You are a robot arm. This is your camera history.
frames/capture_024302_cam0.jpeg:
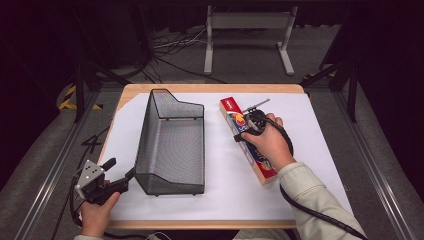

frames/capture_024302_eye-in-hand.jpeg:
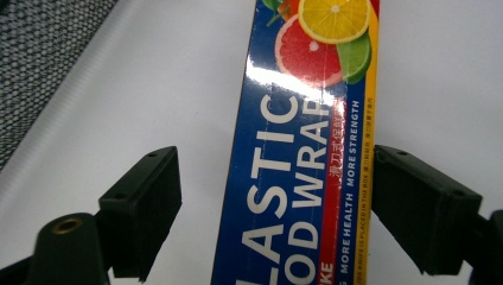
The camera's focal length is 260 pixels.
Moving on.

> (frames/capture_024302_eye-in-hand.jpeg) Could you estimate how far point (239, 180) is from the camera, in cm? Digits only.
9.6
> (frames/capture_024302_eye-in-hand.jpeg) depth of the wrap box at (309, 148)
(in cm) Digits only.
9.5
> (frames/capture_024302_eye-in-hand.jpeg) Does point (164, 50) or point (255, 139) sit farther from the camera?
point (164, 50)
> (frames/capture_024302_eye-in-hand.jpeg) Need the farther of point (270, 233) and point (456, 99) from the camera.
point (456, 99)
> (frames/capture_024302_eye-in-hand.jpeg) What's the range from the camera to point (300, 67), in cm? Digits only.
10.2
